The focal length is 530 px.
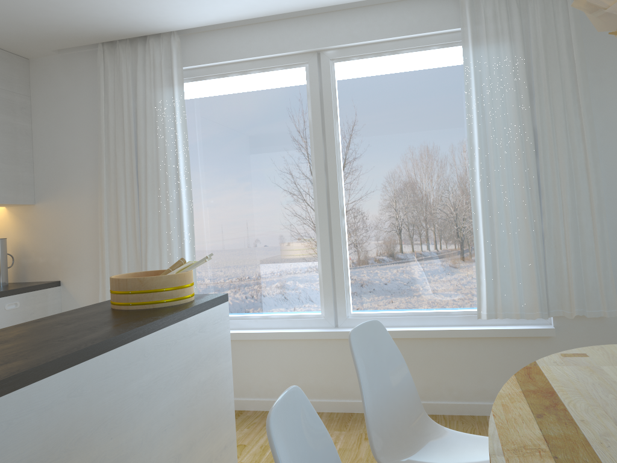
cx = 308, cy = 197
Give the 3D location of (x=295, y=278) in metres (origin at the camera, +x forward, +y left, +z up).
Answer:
(3.75, 0.09, -0.57)

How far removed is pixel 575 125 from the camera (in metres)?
3.21

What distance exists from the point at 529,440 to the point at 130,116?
342cm

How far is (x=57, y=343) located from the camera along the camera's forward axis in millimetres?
1679

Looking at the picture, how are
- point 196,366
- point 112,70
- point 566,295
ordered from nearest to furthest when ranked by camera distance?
point 196,366 < point 566,295 < point 112,70

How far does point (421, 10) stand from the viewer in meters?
3.50

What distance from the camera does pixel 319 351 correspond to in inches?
142

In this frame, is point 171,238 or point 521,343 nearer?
point 521,343

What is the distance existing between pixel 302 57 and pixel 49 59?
203cm

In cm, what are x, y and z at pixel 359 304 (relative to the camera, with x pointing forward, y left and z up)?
(364, -35, -73)

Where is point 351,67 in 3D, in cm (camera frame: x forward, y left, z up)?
(370, -30, 91)

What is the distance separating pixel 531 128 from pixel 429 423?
1.97m

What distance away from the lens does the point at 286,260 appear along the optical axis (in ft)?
12.4

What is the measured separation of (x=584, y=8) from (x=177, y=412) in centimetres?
193

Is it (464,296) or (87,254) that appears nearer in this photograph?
(464,296)

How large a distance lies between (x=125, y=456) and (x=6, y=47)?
3360mm

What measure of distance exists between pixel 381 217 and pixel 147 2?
2.04 m

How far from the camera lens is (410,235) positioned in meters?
3.57

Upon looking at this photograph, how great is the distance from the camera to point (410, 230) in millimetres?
3575

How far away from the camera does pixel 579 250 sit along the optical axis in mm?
3169

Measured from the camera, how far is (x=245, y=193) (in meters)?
3.86

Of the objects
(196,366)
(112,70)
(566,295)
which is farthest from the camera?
(112,70)

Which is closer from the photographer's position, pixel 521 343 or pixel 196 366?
pixel 196 366
